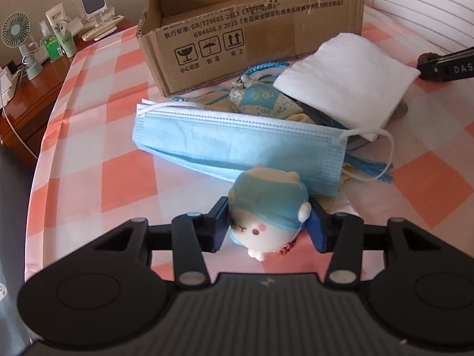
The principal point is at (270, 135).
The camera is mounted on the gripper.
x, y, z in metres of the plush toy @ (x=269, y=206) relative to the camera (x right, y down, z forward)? 0.001, 0.032, 0.122
